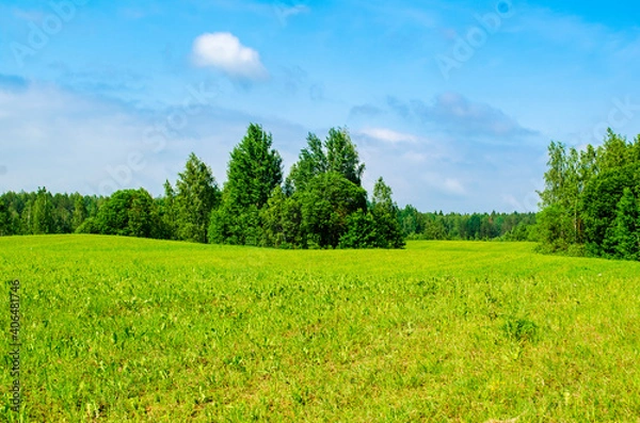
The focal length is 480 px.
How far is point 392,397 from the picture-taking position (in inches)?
252

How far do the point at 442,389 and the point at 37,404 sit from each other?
219 inches

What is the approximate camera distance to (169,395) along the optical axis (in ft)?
22.3

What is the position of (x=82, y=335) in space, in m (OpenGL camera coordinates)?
(-4.58, -2.39, -9.20)

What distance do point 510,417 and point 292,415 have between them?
268 cm

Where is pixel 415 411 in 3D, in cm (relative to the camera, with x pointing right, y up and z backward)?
(119, -250, -595)

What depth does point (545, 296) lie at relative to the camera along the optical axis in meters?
11.5

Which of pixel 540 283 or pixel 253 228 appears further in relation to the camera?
pixel 253 228

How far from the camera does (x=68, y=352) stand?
819 cm

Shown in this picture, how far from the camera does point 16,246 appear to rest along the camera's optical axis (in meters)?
41.7

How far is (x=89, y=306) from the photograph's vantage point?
11391 mm

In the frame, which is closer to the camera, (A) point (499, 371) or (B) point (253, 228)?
(A) point (499, 371)

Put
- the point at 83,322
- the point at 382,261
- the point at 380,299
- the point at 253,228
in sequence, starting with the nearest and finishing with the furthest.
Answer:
the point at 83,322
the point at 380,299
the point at 382,261
the point at 253,228

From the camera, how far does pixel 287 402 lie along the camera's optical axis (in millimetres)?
6492

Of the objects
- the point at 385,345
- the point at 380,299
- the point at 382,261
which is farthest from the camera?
the point at 382,261

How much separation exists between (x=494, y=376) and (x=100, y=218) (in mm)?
81893

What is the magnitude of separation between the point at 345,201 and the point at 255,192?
15.3 m

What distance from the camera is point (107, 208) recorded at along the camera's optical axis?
261ft

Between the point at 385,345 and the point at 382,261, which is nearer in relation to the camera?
the point at 385,345

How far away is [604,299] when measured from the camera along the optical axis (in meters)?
10.6

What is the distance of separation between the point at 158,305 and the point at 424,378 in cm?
751

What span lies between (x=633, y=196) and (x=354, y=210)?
32394mm

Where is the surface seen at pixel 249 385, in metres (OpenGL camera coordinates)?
(-1.06, -2.60, -7.11)
